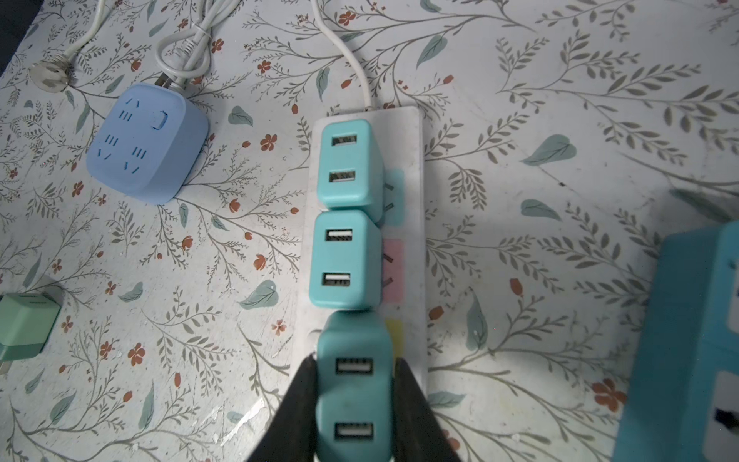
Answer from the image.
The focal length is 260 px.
### Need the farther of the teal plug at pixel (353, 404) and the white power strip at pixel (412, 160) from the camera.
white power strip

### Kindly provide the distance between the blue socket block at pixel (147, 140) and the white power strip at pixel (412, 160). [cm] Number only.
23.1

### Could you check if the blue socket block at pixel (147, 140) is closer to the camera than 50 centimeters?
Yep

### At what distance from the camera does the spot at pixel (438, 189) appear (cm)? Number only.
18.4

### How far off is the spot at pixel (114, 328) from whoever took this picture (cm)? Number only.
22.9

### What's the distance to the spot at pixel (71, 293) from the camera position (cm)? Number only.
25.2

